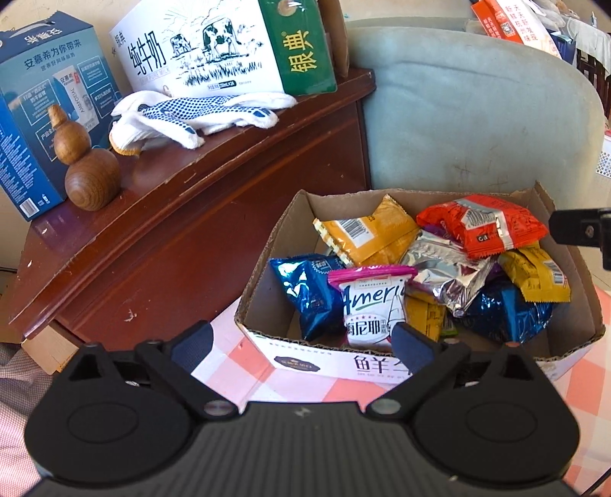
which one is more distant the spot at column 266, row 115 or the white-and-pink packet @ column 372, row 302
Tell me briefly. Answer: Probably the spot at column 266, row 115.
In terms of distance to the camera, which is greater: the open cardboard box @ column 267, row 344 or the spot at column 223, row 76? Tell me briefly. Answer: The spot at column 223, row 76 is deeper.
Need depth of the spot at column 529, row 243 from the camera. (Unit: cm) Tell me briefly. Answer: It's roughly 19 cm from the lens.
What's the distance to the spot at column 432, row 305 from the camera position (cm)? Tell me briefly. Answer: Roughly 22 cm from the viewpoint.
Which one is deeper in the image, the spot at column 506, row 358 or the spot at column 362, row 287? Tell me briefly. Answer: The spot at column 362, row 287 is deeper.
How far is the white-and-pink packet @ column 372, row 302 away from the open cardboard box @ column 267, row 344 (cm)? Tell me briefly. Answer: Around 9 cm.
